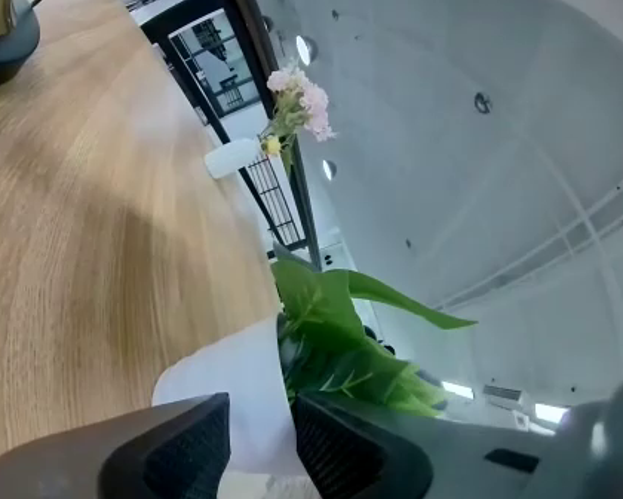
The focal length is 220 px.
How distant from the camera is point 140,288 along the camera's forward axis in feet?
0.44

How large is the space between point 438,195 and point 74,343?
169.75 inches

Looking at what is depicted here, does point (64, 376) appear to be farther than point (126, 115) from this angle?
No

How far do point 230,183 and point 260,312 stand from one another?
392mm

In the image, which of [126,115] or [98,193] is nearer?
[98,193]

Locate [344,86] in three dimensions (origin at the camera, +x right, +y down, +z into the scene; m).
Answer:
(0.860, -3.550, 4.589)

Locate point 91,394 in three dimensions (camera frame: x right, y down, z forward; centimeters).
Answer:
(-10.9, 7.2, 6.3)

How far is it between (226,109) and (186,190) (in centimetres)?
799.8

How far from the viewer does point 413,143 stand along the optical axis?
3666 millimetres

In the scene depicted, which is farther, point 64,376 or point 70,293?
point 70,293

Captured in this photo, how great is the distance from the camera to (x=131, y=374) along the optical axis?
0.314ft

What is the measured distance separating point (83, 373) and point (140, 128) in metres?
0.28

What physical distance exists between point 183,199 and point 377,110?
190.16 inches

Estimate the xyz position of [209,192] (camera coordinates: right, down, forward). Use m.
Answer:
(-0.190, -0.116, 0.401)

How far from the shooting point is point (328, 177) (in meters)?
5.74

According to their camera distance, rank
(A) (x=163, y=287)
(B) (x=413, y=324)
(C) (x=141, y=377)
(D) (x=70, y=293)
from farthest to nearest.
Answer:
(B) (x=413, y=324) > (A) (x=163, y=287) > (C) (x=141, y=377) > (D) (x=70, y=293)

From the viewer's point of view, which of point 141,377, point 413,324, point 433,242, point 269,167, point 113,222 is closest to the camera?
point 141,377

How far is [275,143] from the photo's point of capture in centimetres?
46.6

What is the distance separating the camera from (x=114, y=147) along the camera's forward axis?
0.15 meters

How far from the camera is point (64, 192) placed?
0.09 meters

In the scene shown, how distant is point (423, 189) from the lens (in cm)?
395.1

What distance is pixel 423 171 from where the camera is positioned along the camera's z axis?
3753 millimetres

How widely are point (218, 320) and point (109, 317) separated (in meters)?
0.16
